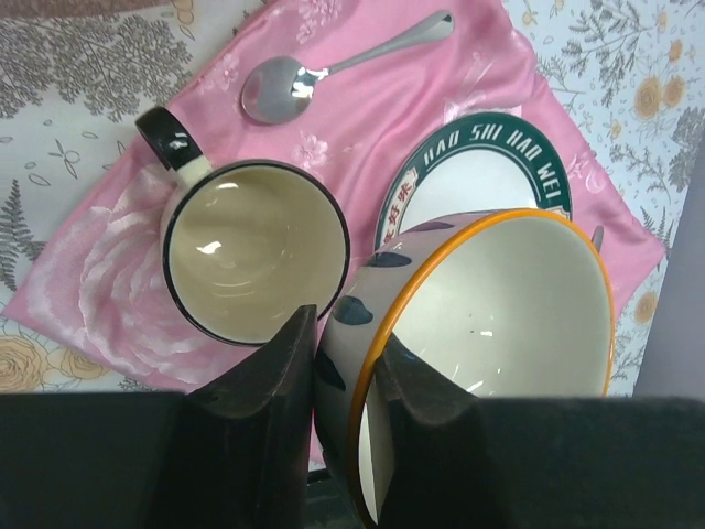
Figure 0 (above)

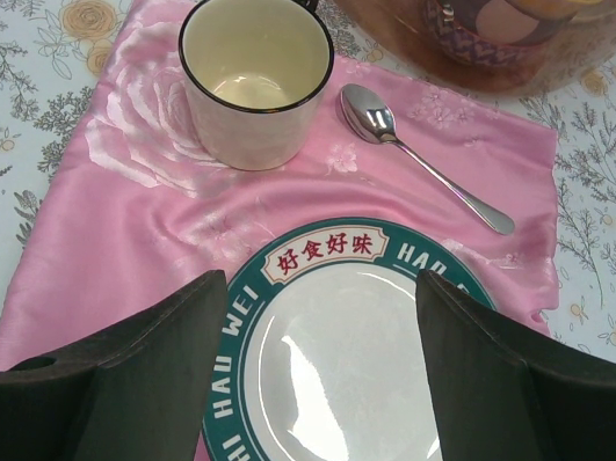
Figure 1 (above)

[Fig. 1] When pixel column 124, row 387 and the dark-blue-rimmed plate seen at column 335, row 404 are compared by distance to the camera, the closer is pixel column 124, row 387.
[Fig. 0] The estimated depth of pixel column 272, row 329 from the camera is 217mm.
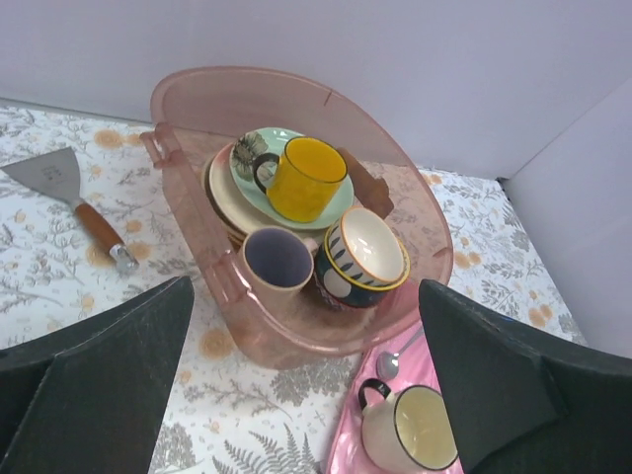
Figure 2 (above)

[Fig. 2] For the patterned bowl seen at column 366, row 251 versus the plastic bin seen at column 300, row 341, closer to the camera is the plastic bin.
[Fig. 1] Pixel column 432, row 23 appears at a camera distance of 352mm.
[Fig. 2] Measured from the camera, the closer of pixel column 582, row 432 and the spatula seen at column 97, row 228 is pixel column 582, row 432.
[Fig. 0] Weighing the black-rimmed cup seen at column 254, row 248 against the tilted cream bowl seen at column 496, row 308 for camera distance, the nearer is the tilted cream bowl.
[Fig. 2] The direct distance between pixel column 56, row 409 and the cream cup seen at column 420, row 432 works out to 474mm.
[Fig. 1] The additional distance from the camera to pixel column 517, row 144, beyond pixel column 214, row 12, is 88mm.
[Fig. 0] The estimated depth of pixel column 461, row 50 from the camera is 310mm.
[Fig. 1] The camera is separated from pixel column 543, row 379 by 62mm.
